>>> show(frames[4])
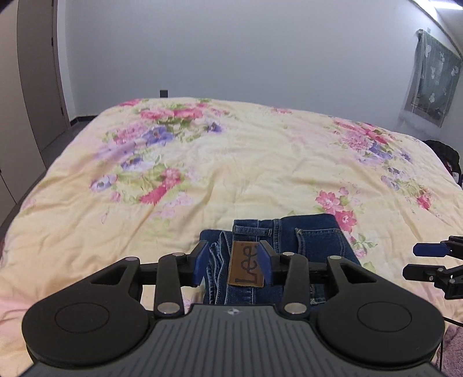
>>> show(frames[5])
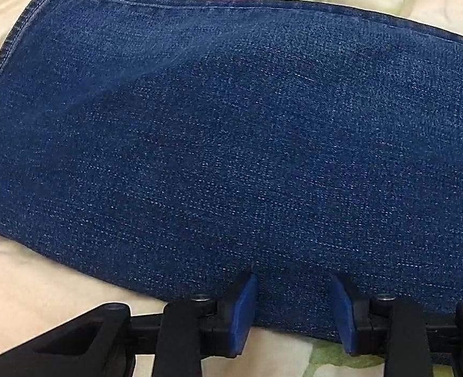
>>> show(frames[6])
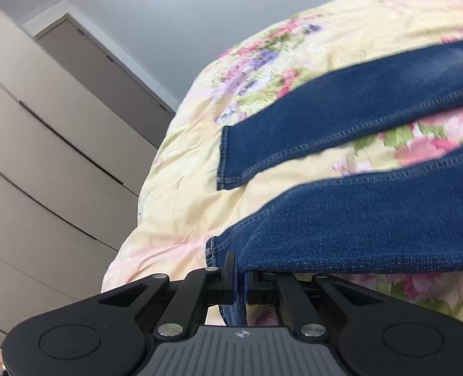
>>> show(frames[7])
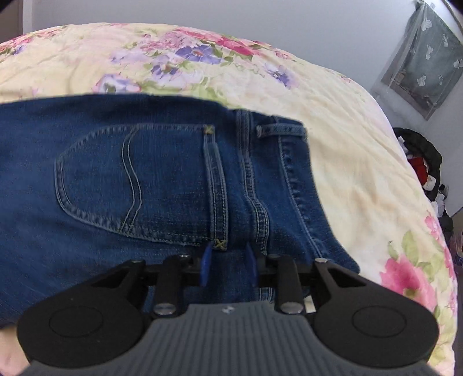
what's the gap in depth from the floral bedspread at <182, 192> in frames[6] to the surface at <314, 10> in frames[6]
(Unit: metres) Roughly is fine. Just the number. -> 0.28
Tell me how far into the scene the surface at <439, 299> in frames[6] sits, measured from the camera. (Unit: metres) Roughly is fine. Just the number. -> 0.13
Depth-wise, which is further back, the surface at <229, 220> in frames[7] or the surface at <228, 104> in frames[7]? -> surface at <228, 104> in frames[7]
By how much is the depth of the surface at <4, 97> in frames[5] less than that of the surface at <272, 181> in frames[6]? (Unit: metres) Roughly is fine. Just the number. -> 0.11
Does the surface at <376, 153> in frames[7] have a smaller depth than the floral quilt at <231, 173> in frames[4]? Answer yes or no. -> Yes
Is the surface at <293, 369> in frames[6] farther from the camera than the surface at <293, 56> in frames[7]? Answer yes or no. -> No
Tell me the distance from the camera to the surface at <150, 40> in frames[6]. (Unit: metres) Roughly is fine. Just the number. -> 2.19
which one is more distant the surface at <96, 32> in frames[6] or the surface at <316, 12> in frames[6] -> surface at <96, 32> in frames[6]
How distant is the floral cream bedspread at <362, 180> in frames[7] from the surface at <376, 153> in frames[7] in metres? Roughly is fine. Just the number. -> 0.12
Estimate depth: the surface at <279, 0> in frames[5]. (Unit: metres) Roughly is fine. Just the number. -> 0.22
